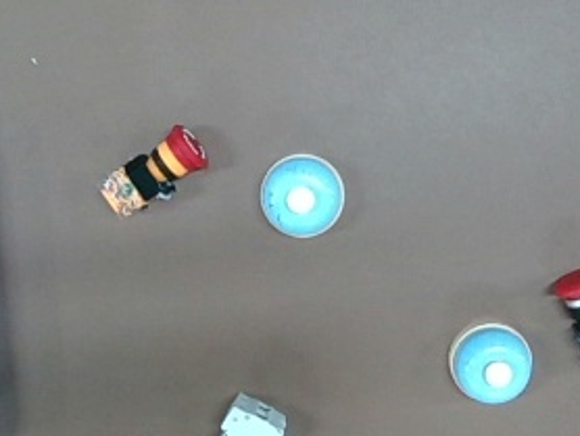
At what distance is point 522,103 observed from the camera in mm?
613

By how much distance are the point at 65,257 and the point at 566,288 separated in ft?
1.28

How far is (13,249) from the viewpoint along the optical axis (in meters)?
0.65

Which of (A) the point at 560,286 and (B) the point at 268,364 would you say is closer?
(A) the point at 560,286

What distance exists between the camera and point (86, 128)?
25.19 inches

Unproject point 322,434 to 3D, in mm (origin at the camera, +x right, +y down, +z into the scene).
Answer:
(27, 175, 652)

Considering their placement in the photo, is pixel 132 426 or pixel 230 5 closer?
pixel 230 5

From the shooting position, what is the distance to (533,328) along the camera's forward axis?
2.067ft

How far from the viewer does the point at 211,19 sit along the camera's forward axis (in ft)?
2.05

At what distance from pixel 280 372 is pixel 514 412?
191 mm

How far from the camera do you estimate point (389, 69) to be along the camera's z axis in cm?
61.8

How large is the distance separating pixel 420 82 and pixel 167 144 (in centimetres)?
19.7

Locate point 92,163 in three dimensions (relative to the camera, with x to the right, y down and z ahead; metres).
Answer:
(-0.152, -0.042, 0.642)

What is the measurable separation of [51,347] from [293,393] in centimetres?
19.6

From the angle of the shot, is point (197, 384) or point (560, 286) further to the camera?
point (197, 384)

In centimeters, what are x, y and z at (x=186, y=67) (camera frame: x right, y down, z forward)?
(-7.8, -11.6, 62.9)

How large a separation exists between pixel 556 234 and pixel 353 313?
0.17 metres

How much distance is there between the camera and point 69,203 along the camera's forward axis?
64.7 cm

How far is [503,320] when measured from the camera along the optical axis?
631mm

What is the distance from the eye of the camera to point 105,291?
652mm

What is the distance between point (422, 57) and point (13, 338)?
15.44 inches
